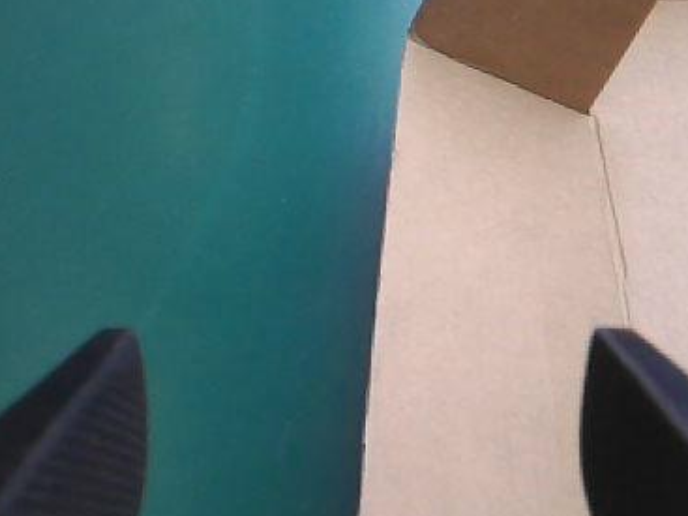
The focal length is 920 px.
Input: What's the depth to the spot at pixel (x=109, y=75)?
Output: 0.506 meters.
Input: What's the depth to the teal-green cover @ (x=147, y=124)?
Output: 0.473 meters.
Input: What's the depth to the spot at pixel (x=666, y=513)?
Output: 0.095 meters.
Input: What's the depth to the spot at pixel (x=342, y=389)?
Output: 0.347 meters.
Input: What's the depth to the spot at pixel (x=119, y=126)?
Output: 0.473 meters.
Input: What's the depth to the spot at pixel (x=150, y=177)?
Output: 0.442 meters.
